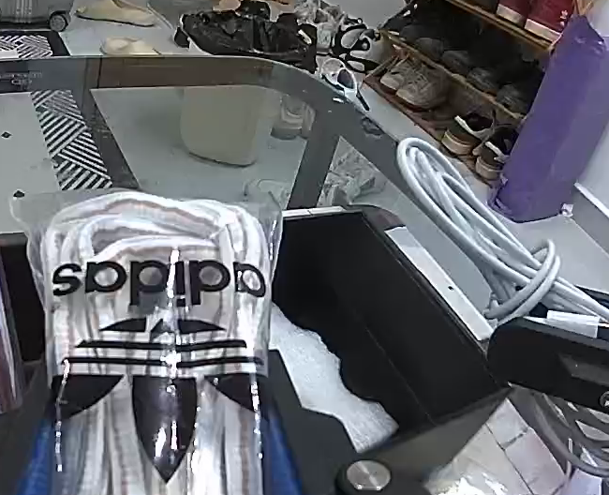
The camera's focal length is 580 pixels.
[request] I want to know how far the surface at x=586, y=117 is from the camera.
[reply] roughly 135.3 centimeters
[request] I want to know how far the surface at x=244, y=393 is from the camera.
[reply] roughly 10.3 centimeters
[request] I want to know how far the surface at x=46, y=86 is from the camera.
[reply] roughly 50.3 centimeters
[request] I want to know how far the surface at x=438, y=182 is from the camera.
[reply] roughly 16.6 centimeters
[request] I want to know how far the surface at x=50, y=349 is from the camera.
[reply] roughly 9.8 centimeters
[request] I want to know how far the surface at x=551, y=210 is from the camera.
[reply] roughly 155.8 centimeters
